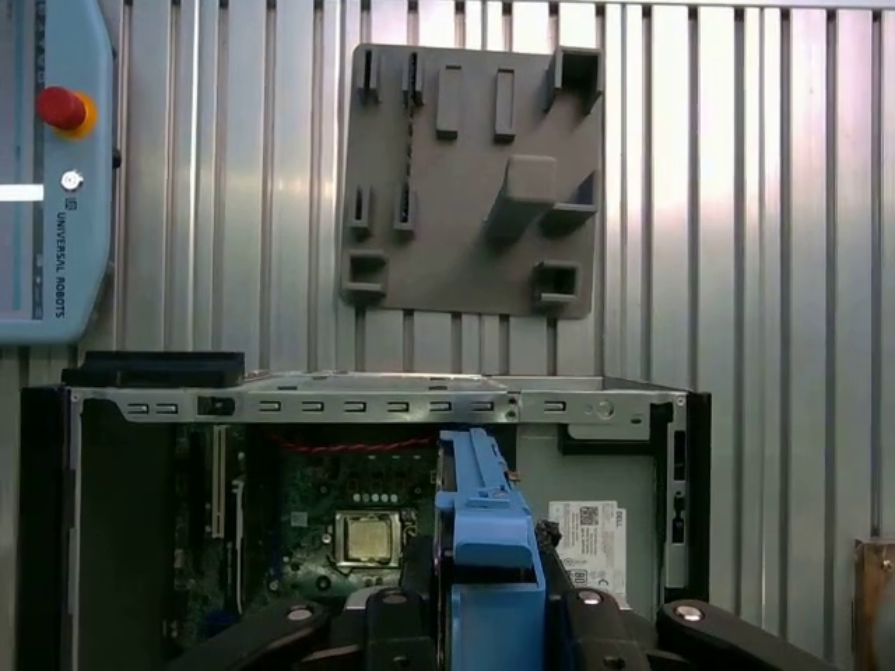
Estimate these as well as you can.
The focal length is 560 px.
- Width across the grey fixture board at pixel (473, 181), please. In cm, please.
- Somewhere near 20.1 cm.
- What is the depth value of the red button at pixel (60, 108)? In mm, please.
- The depth is 392 mm.
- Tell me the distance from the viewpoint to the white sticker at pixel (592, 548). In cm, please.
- The white sticker at pixel (592, 548) sits about 30.2 cm away.
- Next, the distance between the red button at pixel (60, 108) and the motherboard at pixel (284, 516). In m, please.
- Close to 0.343 m.
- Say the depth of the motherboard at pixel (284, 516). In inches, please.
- It's about 17.3 in away.
